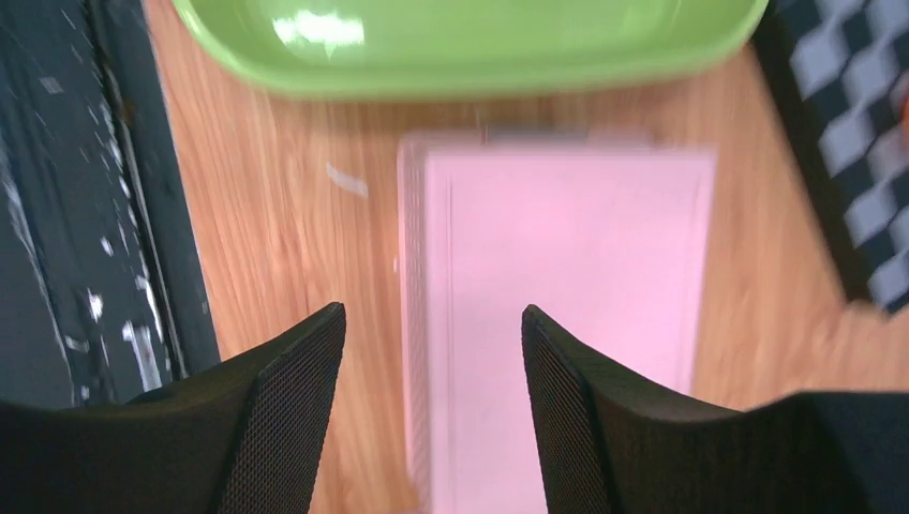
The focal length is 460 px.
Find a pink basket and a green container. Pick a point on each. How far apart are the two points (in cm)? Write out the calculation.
Pink basket: at (553, 224), depth: about 28.2 cm
Green container: at (316, 48), depth: about 31.3 cm
Offset across the image: about 19.6 cm
Depth offset = 31.3 - 28.2 = 3.1 cm
Total distance = sqrt(offset across the image^2 + depth offset^2) = sqrt(19.6^2 + 3.1^2) = 19.8 cm
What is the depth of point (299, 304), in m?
0.345
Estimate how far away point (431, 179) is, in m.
0.263
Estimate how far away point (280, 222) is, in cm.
33.1
